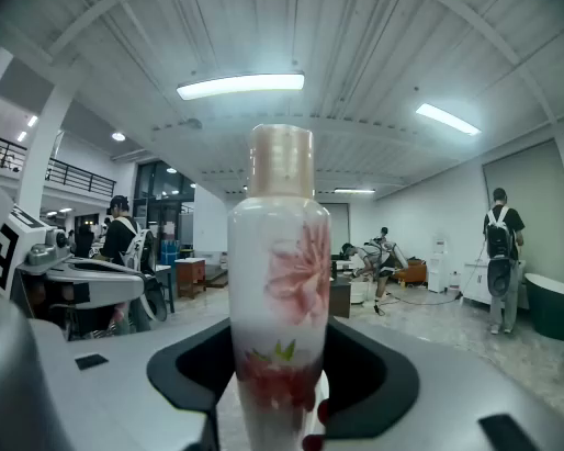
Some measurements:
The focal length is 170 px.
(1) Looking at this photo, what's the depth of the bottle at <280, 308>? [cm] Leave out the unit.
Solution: 6.1
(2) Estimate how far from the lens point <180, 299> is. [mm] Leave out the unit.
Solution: 2911
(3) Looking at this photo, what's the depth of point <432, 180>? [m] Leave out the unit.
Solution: 3.180
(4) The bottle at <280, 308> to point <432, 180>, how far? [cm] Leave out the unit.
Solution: 497.9
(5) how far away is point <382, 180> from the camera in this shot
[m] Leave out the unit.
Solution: 4.132
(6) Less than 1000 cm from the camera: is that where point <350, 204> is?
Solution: Yes
